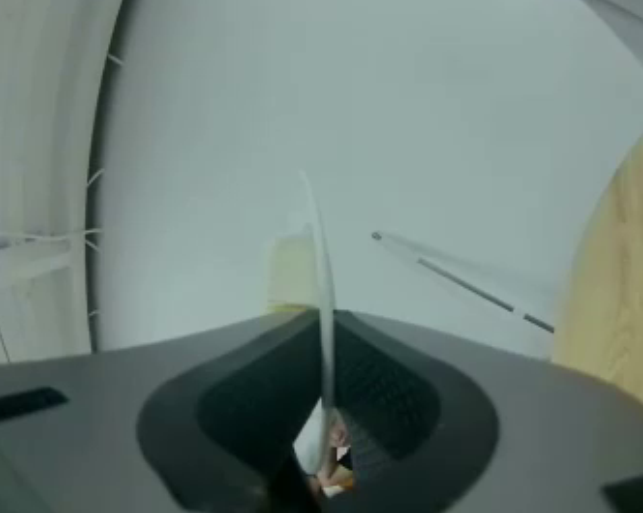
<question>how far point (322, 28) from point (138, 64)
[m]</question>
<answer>about 0.993 m</answer>
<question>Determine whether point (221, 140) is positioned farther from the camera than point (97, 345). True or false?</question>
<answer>false</answer>
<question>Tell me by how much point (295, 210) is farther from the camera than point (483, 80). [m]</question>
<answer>about 0.382 m</answer>
